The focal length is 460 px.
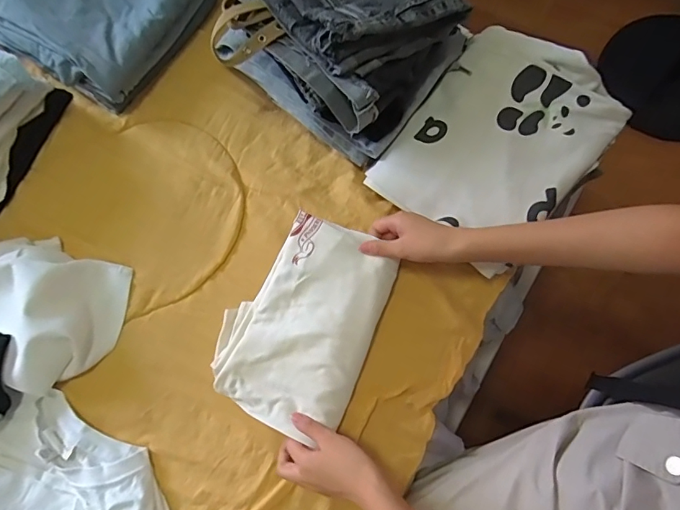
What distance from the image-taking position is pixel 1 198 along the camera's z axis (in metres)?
0.66

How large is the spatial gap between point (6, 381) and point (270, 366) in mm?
311

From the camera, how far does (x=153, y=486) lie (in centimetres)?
53.8

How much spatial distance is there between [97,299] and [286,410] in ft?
0.92

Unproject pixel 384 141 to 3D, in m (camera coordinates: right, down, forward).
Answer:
(0.058, -0.146, 0.595)

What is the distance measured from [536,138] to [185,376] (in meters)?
0.51

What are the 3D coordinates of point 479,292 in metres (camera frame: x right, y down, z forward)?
(0.178, 0.048, 0.586)

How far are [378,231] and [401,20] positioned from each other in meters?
0.23

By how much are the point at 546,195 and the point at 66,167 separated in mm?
645

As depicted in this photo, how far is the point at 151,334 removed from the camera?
1.962 ft

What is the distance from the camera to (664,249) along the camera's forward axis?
0.42m

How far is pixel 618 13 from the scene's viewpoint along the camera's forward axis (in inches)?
45.80

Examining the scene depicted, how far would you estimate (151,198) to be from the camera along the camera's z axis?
642 millimetres

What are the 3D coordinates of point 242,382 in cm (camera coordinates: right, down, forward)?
(-11.3, 14.8, 54.2)

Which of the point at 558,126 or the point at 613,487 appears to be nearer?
the point at 613,487

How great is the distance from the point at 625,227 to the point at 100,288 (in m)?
0.60

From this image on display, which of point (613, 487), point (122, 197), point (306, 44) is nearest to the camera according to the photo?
point (613, 487)

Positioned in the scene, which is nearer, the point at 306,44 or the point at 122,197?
the point at 306,44

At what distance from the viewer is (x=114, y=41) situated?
0.64 metres

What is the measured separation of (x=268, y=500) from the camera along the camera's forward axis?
1.728 feet

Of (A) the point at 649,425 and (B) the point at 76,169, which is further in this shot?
(B) the point at 76,169

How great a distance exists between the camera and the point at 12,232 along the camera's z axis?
656 millimetres

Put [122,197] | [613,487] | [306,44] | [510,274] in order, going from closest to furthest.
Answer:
[613,487]
[306,44]
[510,274]
[122,197]
